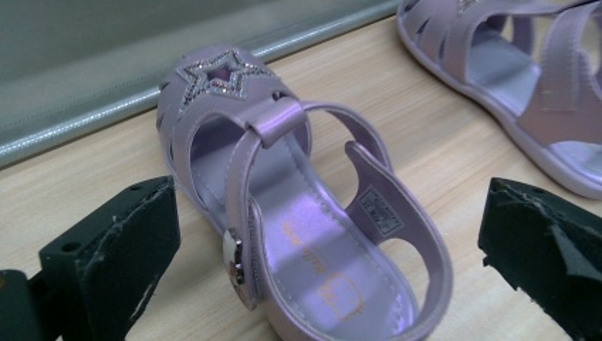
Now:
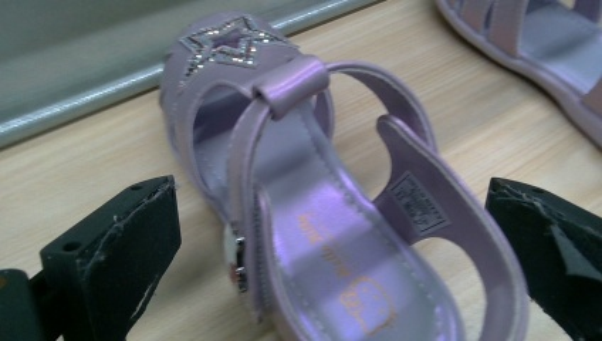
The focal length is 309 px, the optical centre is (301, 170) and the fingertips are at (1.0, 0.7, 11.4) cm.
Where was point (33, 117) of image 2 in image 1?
[35, 137]
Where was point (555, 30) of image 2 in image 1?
[497, 60]
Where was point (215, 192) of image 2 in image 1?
[209, 204]
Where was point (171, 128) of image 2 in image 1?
[169, 149]
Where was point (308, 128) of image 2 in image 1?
[289, 146]
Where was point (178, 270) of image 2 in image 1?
[176, 273]
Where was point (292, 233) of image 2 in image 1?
[277, 238]
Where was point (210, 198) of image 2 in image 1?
[205, 209]
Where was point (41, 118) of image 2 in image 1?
[43, 138]
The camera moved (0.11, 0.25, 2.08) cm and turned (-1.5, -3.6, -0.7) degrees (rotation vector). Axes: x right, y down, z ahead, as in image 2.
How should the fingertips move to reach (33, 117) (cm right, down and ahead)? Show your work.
In image 1: (35, 137)
Lens distortion: small
Without the rotation = (35, 137) rotated by (1.5, 3.6, 0.7) degrees = (67, 128)
Disparity in x = 67 - 33 = 34 px
Pixels from centre = 67 - 301 = -234 px
Depth = (focal length * move right - pixels from centre * move ahead) / disparity = (309 * 0.11 - (-234) * 2.08) / 34 = (33.99 - (-486.72)) / 34 = 520.71 / 34 = 15.3 cm
Right of the camera: about -13.4 cm
Down from the camera: about -2.7 cm
Offset = (right, down, depth) - fingertips = (-13.4, -2.7, 15.3) - (1.0, 0.7, 11.4) = (-14.4, -3.4, 3.9) cm
Would closing now pinch that exact spot? no
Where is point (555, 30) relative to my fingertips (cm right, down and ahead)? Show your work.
In image 1: (497, 60)
Lens distortion: small
Without the rotation = (497, 60) rotated by (1.5, 3.6, 0.7) degrees = (529, 48)
Disparity in x = 529 - 555 = -26 px
Pixels from centre = 529 - 301 = 228 px
Depth = (focal length * move right - pixels from centre * move ahead) / disparity = (309 * 0.11 - 228 * 2.08) / (-26) = (33.99 - 474.24) / (-26) = -440.25 / (-26) = 16.9 cm
Right of the camera: about 14.1 cm
Down from the camera: about -7.7 cm
Offset = (right, down, depth) - fingertips = (14.1, -7.7, 16.9) - (1.0, 0.7, 11.4) = (13.1, -8.4, 5.5) cm
Would closing now pinch that exact spot? no
